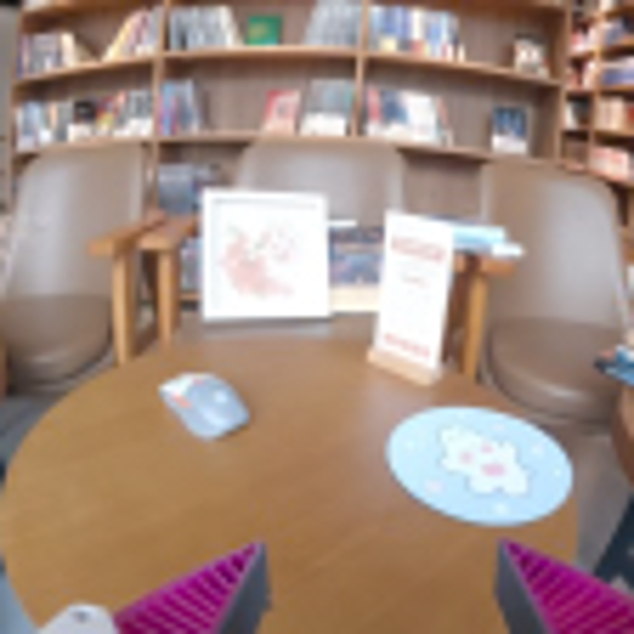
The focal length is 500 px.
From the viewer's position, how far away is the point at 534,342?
3.434 feet

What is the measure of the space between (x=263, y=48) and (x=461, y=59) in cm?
81.5

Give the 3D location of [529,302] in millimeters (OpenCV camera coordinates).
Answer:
(552, -45, 1217)

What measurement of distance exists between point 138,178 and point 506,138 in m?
1.571

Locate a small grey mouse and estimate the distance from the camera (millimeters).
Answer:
(206,404), 524 millimeters

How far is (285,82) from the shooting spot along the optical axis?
2.136 metres

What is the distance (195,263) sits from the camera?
6.922ft

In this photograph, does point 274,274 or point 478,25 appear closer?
point 274,274

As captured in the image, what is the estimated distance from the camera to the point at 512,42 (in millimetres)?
1970

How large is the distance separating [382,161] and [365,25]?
958mm

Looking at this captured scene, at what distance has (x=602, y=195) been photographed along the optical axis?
1212mm

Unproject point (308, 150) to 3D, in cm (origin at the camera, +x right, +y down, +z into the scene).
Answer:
(-3.1, -43.8, 125.3)

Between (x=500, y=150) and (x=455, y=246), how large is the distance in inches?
53.23

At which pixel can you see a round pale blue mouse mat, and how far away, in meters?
(478, 461), 0.485 meters

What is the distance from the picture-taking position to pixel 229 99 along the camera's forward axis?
2175mm

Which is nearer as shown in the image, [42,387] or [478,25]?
[42,387]

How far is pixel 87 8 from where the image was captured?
185.8cm

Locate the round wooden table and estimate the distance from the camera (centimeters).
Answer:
(291, 551), 37.2 centimeters

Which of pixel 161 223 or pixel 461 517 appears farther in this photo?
pixel 161 223

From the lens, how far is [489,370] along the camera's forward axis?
1000 mm
